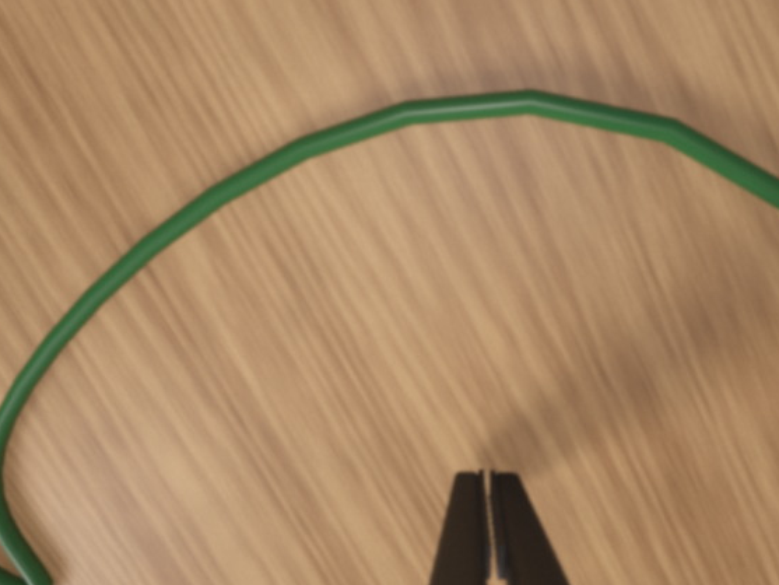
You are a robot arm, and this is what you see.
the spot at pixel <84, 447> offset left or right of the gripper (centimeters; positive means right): -9.6
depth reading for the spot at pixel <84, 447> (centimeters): 14.7
